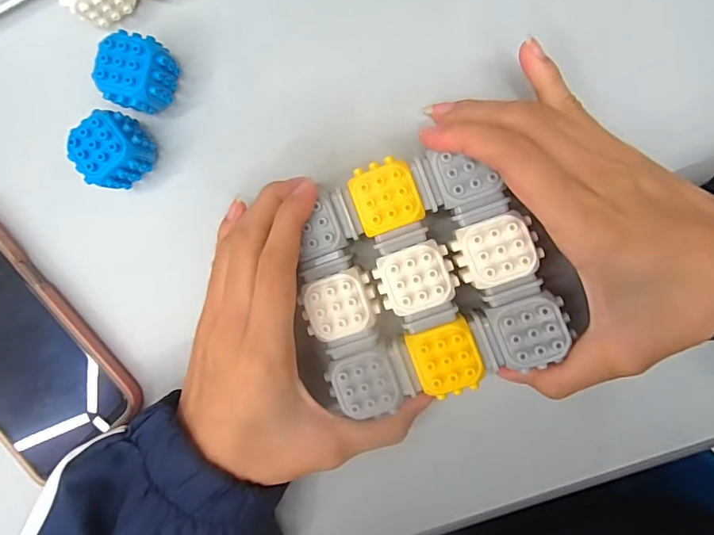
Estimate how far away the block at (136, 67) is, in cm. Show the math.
Edge pixels: (94, 62), (178, 83)
Physical span ≈ 4.8 cm
Span in pixels = √((178 - 94)² + (83 - 62)²) = 87 px
Focal length ≈ 460 px
Distance from the camera = focal length × physical span / span in pixels = 460 × 4.8 / 87 = 25.4 cm
